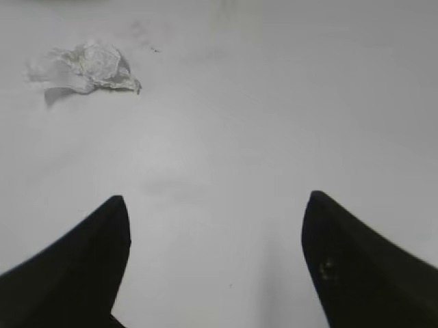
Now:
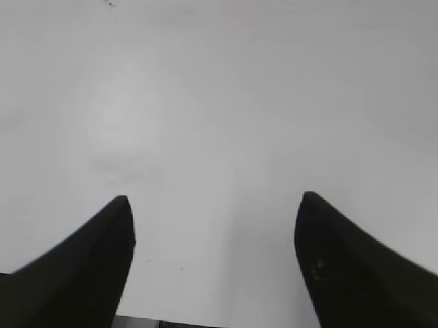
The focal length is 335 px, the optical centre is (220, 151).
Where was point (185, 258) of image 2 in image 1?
[238, 274]
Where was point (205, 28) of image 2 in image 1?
[240, 57]
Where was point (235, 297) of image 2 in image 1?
[295, 316]
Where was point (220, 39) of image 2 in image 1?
[254, 64]
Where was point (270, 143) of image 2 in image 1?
[313, 153]
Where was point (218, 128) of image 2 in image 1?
[260, 142]
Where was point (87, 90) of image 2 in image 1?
[138, 120]
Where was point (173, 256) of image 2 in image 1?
[226, 273]
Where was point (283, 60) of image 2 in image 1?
[316, 76]
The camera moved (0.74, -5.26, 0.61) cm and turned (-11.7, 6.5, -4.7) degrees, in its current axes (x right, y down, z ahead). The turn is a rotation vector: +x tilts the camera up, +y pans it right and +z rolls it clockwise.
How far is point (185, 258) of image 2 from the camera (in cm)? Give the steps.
Same point in image 1: (238, 274)
Lens distortion: small
Corrected for the turn = (238, 274) rotated by (11.7, -6.5, 4.7) degrees = (193, 200)
Shift in y = 200 - 258 = -58 px
Pixels from centre = 200 - 151 = 49 px
Depth = (focal length * move down - pixels from centre * move ahead) / shift = (335 * (-5.26) - 49 * 0.61) / (-58) = (-1762.1 - 29.89) / (-58) = -1791.99 / (-58) = 30.9 cm
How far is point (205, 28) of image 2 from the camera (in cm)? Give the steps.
Same point in image 1: (240, 57)
Lens distortion: small
Corrected for the turn = (240, 57) rotated by (11.7, -6.5, 4.7) degrees = (213, -22)
Shift in y = -22 - 28 = -50 px
Pixels from centre = -22 - 151 = -173 px
Depth = (focal length * move down - pixels from centre * move ahead) / shift = (335 * (-5.26) - (-173) * 0.61) / (-50) = (-1762.1 - (-105.53)) / (-50) = -1656.57 / (-50) = 33.1 cm
